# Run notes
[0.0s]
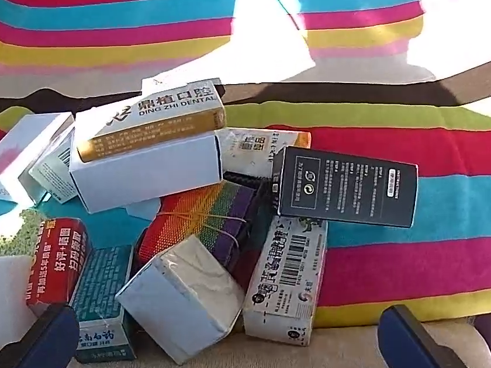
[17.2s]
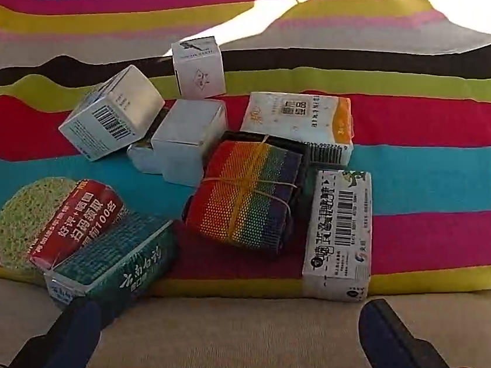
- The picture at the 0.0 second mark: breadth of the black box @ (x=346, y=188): 0.04 meters.
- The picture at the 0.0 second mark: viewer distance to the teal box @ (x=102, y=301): 0.16 meters.
